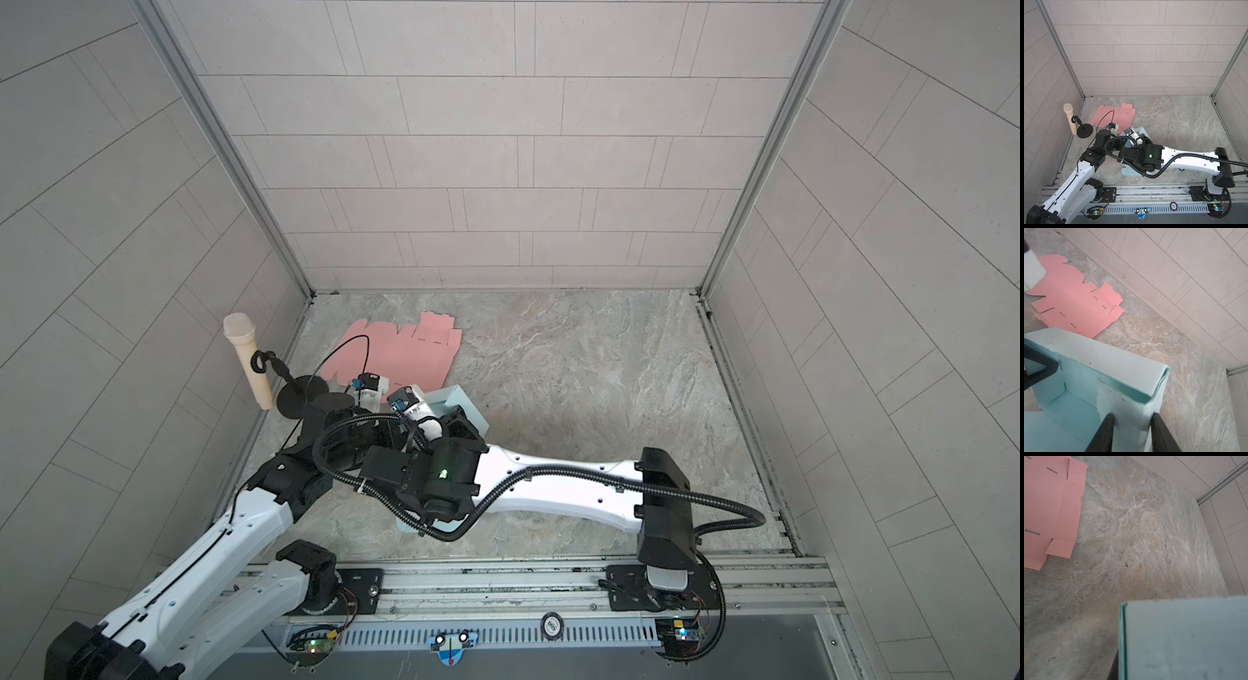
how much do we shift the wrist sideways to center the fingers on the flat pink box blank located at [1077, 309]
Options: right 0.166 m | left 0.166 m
left 0.166 m
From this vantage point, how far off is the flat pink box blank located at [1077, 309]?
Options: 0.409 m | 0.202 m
0.409 m
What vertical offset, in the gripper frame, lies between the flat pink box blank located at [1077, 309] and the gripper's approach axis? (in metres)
up 0.010 m
